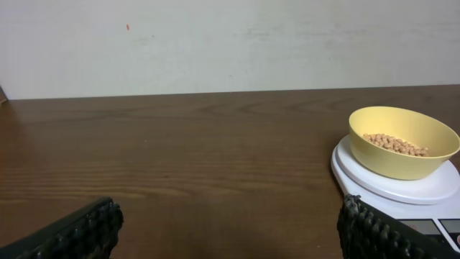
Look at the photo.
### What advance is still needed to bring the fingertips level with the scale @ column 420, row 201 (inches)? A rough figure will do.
About 5 in

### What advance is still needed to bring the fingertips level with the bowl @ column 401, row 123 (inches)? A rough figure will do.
About 9 in

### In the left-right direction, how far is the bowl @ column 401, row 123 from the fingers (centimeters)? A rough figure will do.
Right 24 cm

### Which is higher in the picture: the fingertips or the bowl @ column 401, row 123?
The bowl @ column 401, row 123

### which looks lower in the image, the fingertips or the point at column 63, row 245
The point at column 63, row 245

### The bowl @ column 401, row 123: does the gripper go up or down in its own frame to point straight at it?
Down

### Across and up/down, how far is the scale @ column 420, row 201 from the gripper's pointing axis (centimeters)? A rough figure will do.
Right 22 cm; down 12 cm

